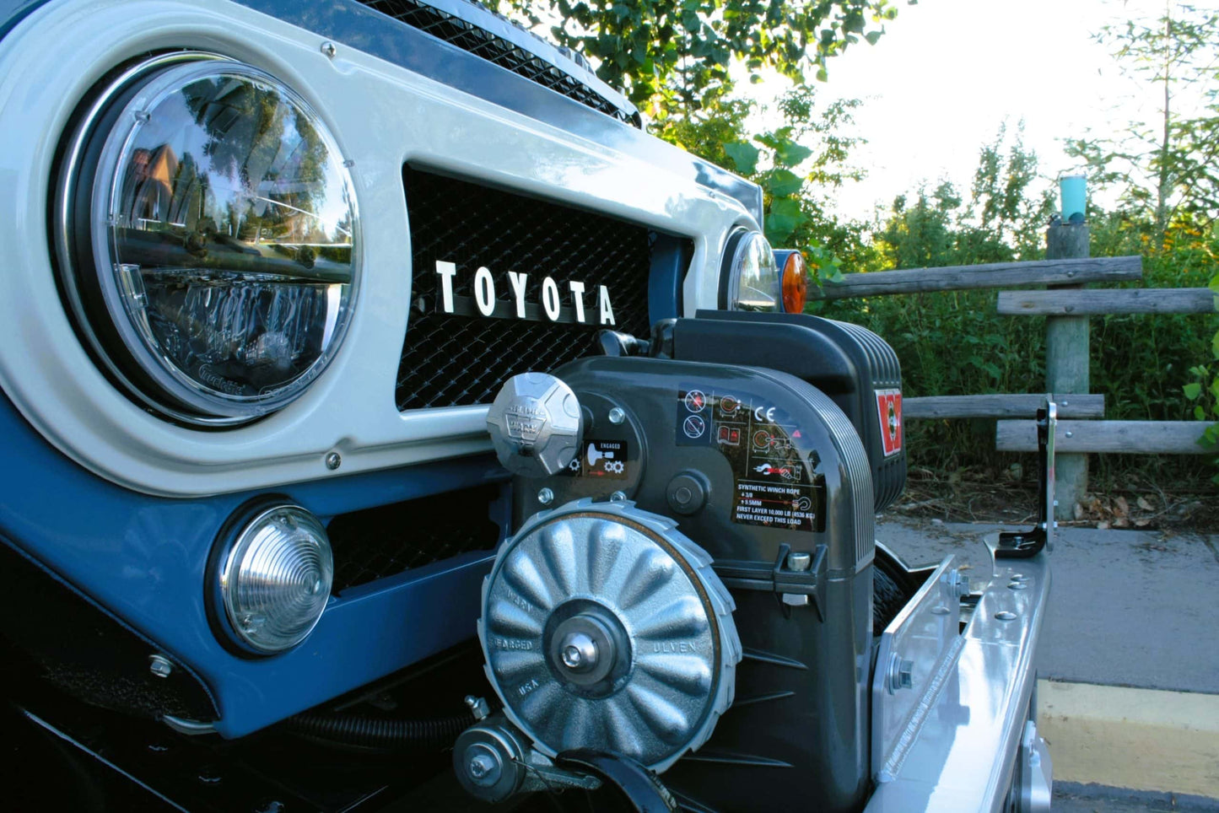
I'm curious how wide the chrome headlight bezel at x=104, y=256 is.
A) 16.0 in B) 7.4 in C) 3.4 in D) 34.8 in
B
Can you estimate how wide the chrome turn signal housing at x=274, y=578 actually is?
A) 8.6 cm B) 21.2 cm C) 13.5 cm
A
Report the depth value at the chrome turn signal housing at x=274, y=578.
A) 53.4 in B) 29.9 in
B
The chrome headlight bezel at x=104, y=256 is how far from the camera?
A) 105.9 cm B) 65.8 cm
B
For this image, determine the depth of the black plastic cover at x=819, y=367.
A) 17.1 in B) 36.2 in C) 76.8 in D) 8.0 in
B
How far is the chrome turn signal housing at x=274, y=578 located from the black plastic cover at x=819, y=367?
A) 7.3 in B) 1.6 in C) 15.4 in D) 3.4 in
C
